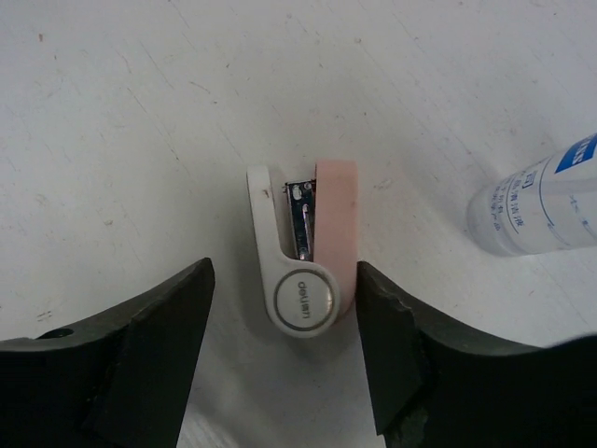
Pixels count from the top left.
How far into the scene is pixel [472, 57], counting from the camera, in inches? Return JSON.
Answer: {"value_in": 6.6}
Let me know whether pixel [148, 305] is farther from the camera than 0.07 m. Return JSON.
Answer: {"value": true}
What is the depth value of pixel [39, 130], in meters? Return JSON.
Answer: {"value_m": 0.159}
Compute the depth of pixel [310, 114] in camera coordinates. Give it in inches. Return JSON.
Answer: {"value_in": 6.4}
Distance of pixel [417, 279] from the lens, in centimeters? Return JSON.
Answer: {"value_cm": 15.2}
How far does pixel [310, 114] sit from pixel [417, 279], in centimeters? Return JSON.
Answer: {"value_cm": 8.5}
